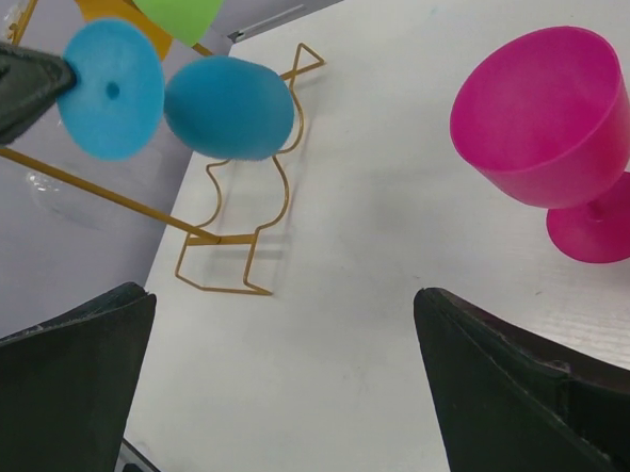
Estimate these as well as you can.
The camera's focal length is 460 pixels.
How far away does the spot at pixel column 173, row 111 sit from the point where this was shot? 0.311 m
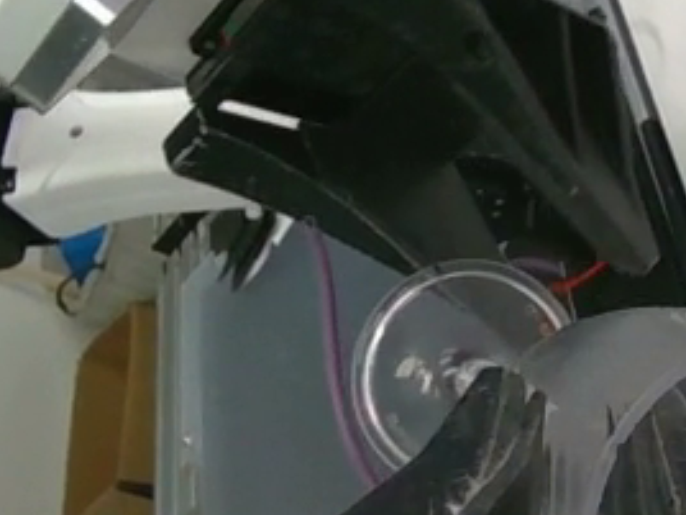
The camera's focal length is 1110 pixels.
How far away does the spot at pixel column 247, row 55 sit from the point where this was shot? 0.303 m
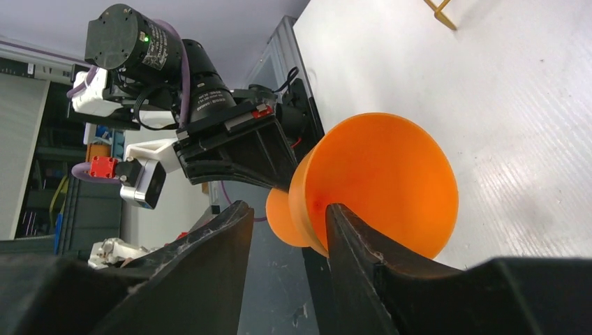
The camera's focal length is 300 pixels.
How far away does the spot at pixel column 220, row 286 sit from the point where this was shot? 0.082 m
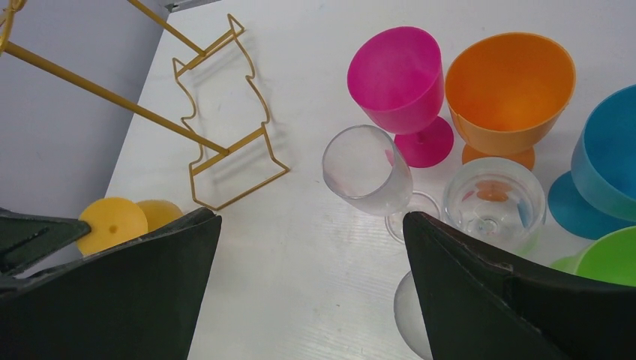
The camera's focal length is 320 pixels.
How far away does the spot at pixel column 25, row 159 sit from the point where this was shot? 0.604 m
